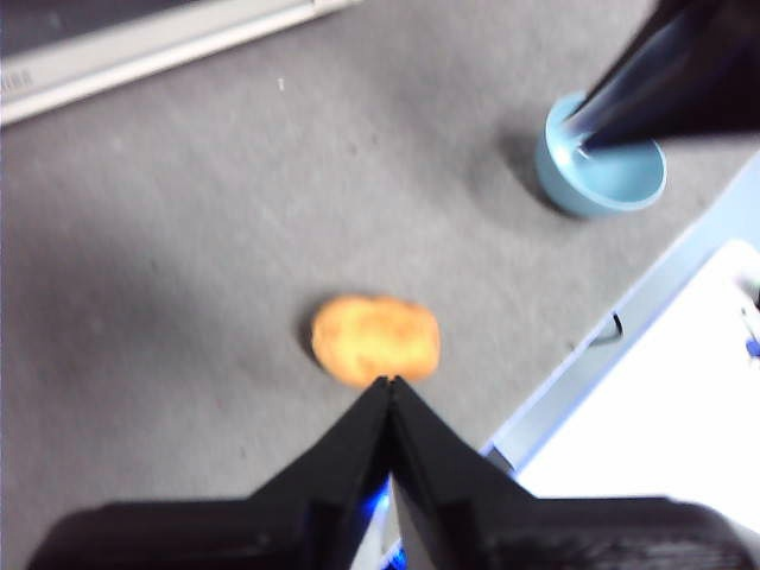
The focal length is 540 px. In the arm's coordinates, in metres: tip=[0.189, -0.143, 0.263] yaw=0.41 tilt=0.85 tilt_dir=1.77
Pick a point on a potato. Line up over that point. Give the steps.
Potato: at (365, 337)
Spot straight below the gripper: (299, 508)
Gap right in the image ≈ 0.034 m
Gap up in the image ≈ 0.106 m
Image right, in the arm's axes = (cos(yaw), sin(yaw)) = (cos(0.41), sin(0.41)) = (0.917, 0.399)
Image up, in the arm's axes = (-sin(yaw), cos(yaw)) = (-0.399, 0.917)
Move = gap right * image right + gap up * image up = 0.034 * (0.917, 0.399) + 0.106 * (-0.399, 0.917) = (-0.011, 0.111) m
New position = tip + move = (0.189, -0.143) + (-0.011, 0.111) = (0.178, -0.032) m
Length of the move = sqrt((-0.011)^2 + 0.111^2) = 0.112 m
Already lined up (within 0.02 m)? 0.112 >= 0.02, so no
